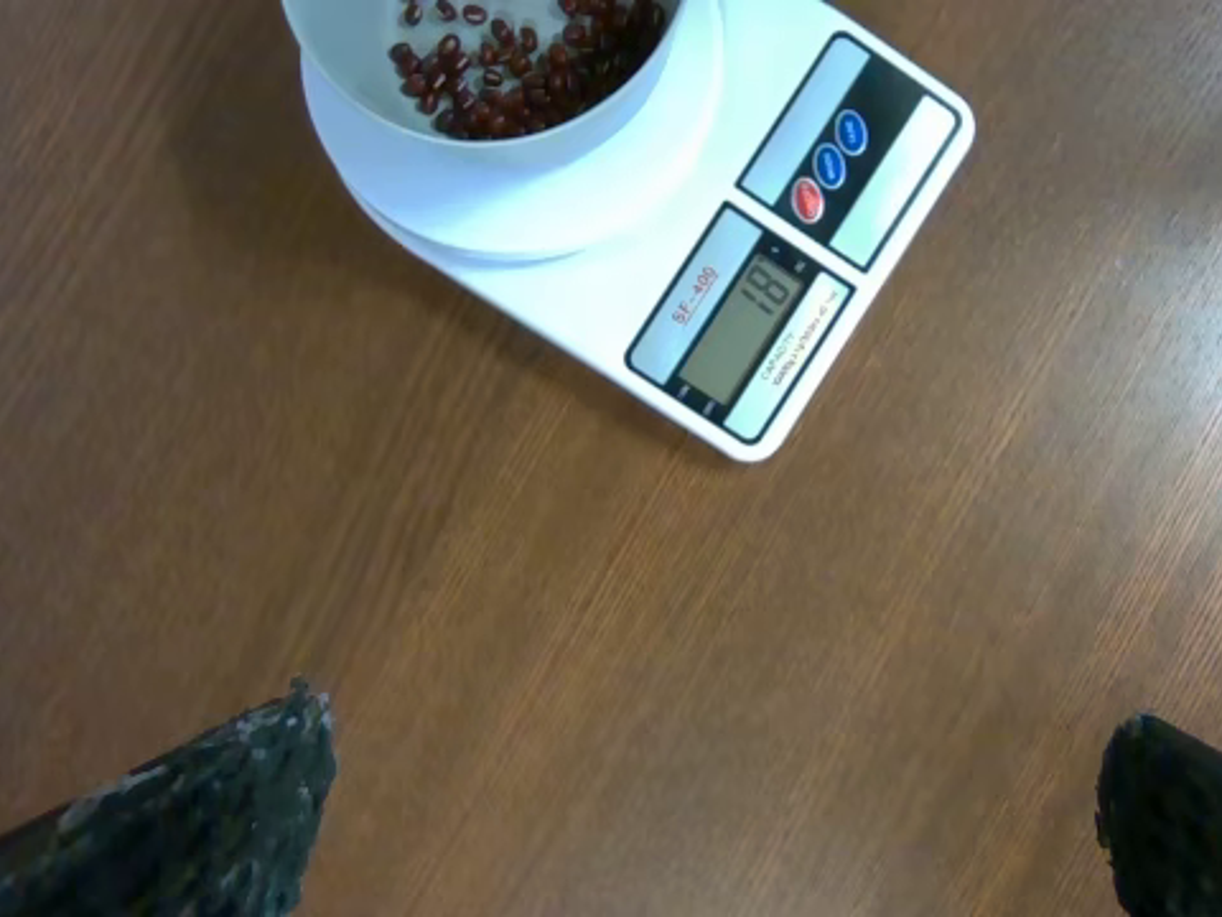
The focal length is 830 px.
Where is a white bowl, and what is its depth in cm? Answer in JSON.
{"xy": [347, 52], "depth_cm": 25.4}
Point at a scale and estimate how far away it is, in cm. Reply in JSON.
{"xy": [691, 253], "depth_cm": 28.8}
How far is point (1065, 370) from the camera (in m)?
0.306
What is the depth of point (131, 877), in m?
0.064
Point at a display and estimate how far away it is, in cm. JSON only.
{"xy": [765, 294], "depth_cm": 29.1}
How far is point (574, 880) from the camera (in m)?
0.300
